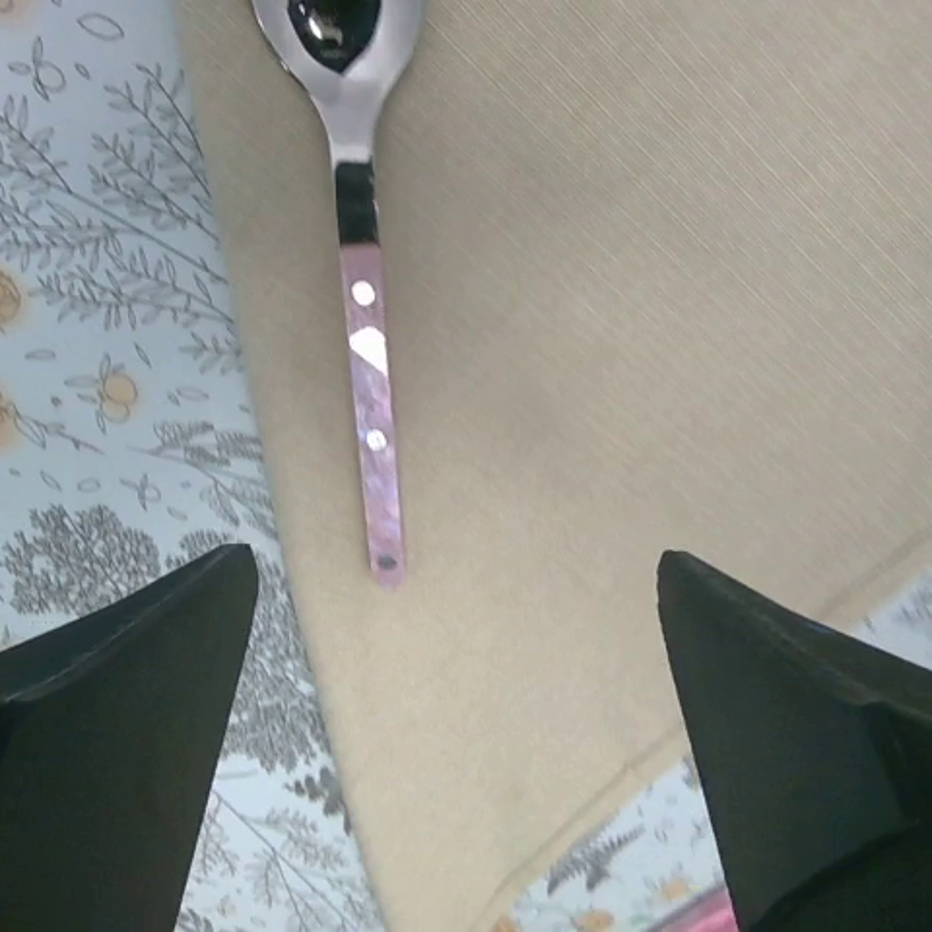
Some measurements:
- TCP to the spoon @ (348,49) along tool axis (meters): 0.123
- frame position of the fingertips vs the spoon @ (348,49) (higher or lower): lower
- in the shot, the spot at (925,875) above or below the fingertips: below
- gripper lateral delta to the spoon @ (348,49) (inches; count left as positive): +1.1
